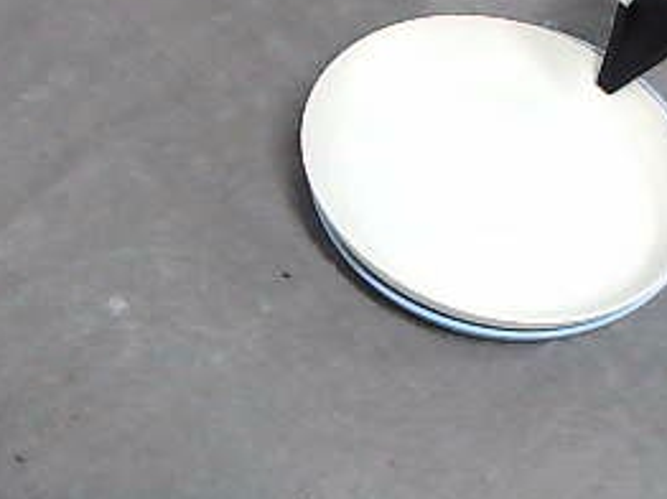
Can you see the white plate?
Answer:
Yes.
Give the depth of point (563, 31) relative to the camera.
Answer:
About 0.663 meters.
